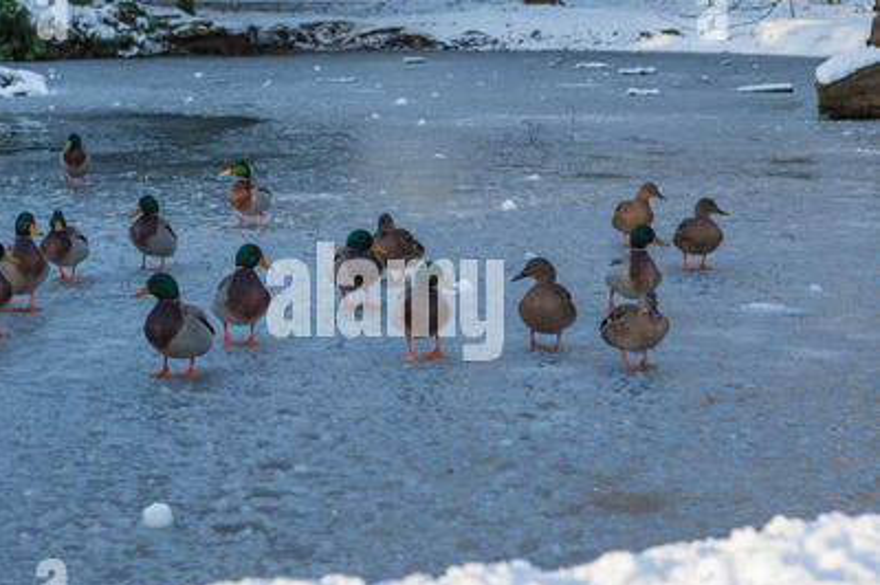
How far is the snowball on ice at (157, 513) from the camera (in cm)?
418.8
